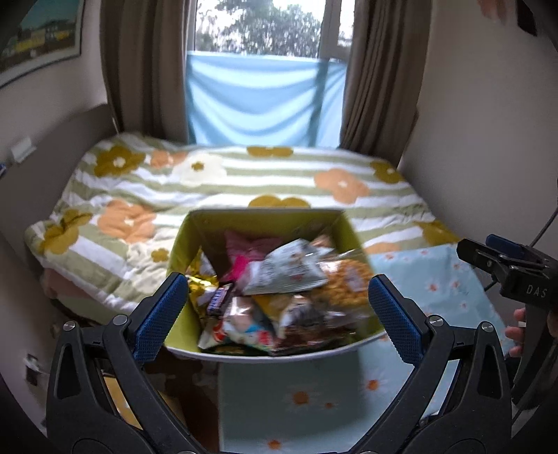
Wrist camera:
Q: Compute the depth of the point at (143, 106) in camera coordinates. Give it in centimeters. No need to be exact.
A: Approximately 111 centimeters.
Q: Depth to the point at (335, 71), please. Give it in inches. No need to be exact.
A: Around 47 inches.
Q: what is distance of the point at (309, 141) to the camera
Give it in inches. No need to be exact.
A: It's about 59 inches away.
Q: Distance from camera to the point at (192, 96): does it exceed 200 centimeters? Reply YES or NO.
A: NO
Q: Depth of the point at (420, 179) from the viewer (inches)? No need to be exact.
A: 46 inches from the camera.
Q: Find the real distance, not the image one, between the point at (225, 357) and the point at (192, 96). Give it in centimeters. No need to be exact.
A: It comes to 149 centimeters.
